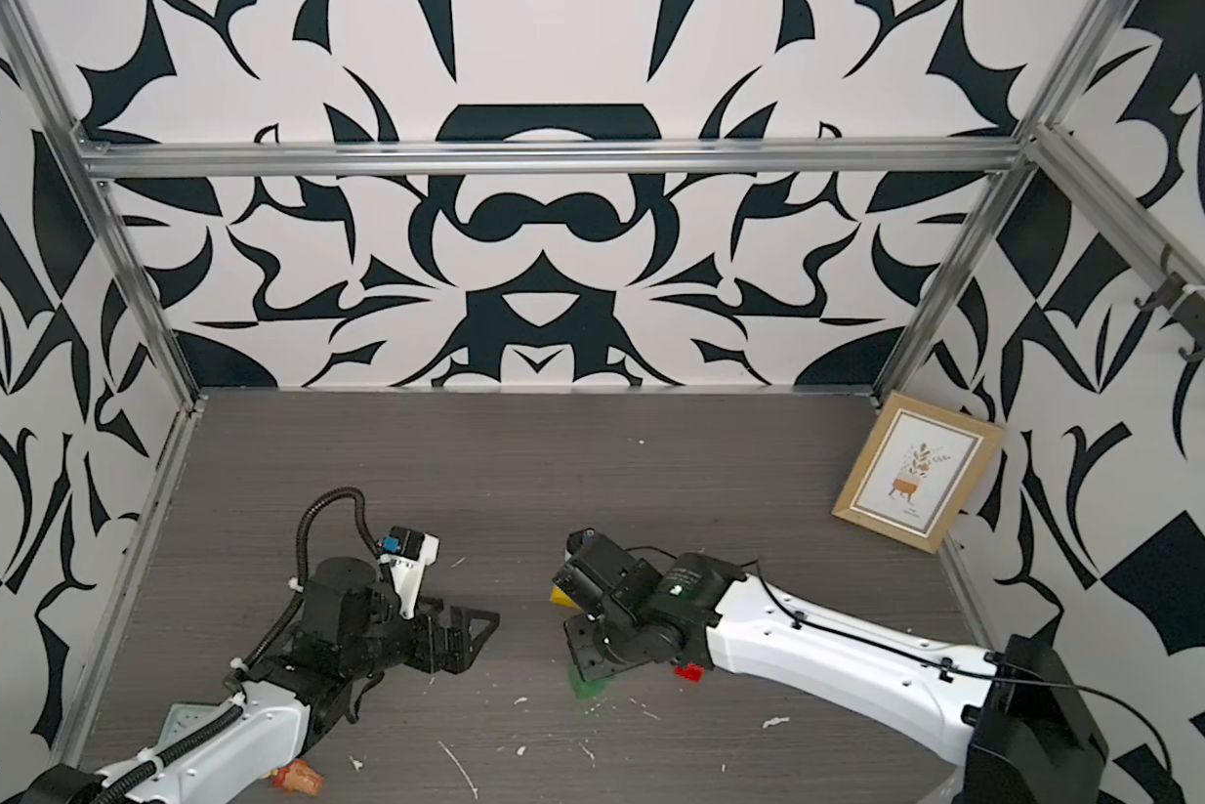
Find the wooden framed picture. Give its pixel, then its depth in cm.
(918, 473), 101.4 cm
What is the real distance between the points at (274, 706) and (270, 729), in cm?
2.6
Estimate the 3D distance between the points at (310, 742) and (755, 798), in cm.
51.7
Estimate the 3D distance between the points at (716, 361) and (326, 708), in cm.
86.3
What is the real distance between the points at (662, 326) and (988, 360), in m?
0.455
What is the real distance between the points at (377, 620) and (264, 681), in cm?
14.8
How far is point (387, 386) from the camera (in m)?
1.260
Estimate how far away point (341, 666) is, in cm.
68.1
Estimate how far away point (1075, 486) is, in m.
0.875
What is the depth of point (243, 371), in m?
1.224
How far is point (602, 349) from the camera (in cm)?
120.8
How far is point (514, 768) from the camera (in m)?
0.859
